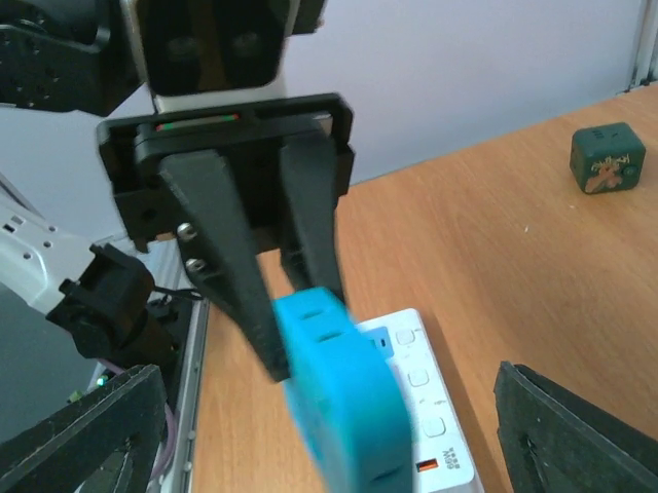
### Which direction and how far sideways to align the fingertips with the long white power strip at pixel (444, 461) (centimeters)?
6.8 centimeters to the right.

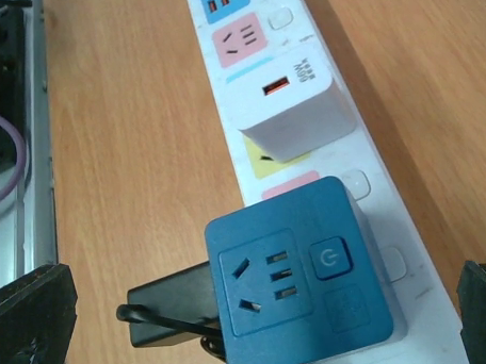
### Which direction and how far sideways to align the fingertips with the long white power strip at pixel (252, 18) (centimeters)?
1.0 centimeters to the left.

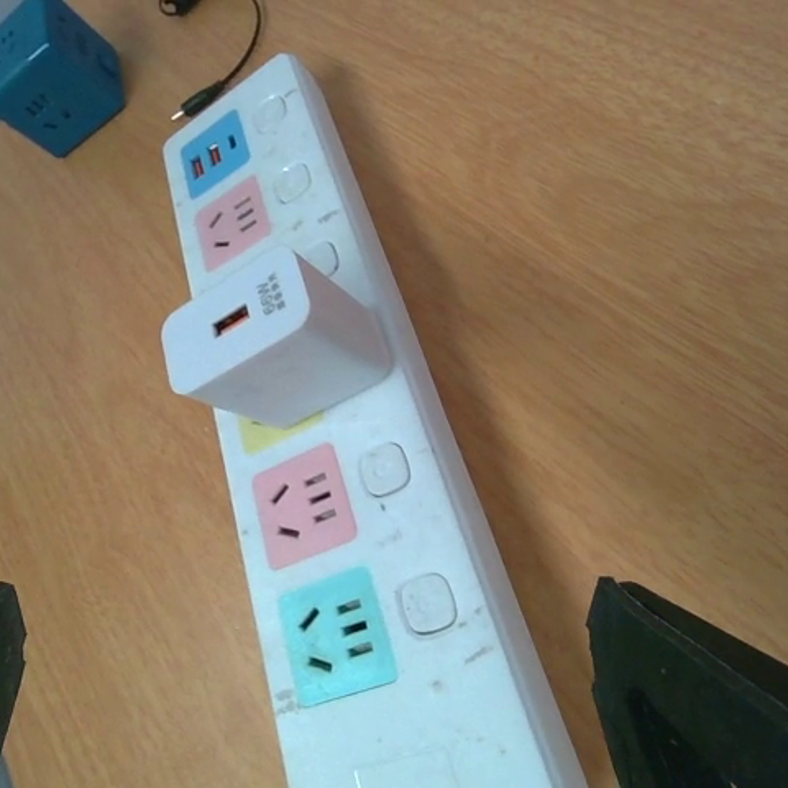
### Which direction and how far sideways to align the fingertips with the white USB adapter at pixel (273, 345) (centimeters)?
0.8 centimeters to the left.

